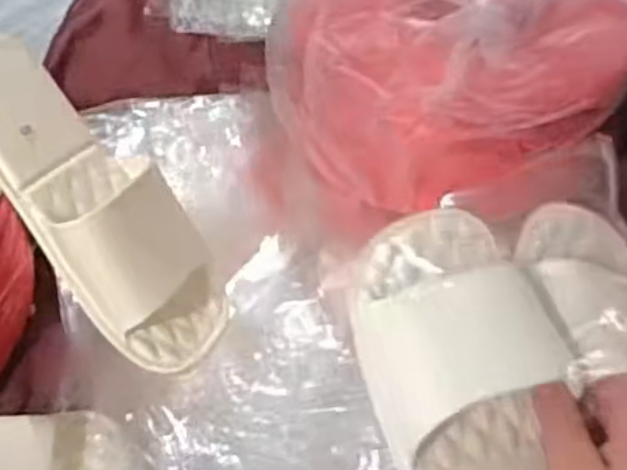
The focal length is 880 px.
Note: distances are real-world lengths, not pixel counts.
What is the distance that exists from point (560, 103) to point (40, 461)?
42.8cm

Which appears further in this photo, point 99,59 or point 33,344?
point 99,59

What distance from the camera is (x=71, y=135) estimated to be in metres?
0.623

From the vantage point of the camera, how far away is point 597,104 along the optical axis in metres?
0.655

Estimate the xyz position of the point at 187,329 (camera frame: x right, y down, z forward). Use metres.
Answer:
(-0.088, 0.067, 0.615)

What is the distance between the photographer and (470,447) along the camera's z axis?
46.6cm

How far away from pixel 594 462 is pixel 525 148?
29.4 centimetres

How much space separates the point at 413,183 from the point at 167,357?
9.00 inches

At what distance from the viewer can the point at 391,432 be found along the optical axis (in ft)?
1.501

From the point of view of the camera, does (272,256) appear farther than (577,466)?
Yes

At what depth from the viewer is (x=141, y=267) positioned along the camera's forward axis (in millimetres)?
589

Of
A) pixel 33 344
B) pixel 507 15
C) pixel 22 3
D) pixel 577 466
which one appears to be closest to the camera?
pixel 577 466

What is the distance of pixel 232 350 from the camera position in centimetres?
60.8

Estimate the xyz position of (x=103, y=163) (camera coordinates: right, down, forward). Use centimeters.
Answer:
(-15.2, -5.2, 63.7)

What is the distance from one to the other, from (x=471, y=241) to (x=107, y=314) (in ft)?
0.804

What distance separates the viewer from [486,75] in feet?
1.999

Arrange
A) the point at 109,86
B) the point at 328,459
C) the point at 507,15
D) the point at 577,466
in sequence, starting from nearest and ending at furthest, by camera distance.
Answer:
1. the point at 577,466
2. the point at 328,459
3. the point at 507,15
4. the point at 109,86

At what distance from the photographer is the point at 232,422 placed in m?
0.566

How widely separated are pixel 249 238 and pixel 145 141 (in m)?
0.121

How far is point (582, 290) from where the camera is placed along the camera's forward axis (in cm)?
50.1

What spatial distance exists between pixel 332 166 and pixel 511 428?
0.302 meters

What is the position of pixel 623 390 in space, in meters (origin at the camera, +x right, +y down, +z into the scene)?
(0.157, 0.079, 0.446)

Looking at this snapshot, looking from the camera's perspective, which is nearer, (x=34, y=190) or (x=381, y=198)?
(x=34, y=190)
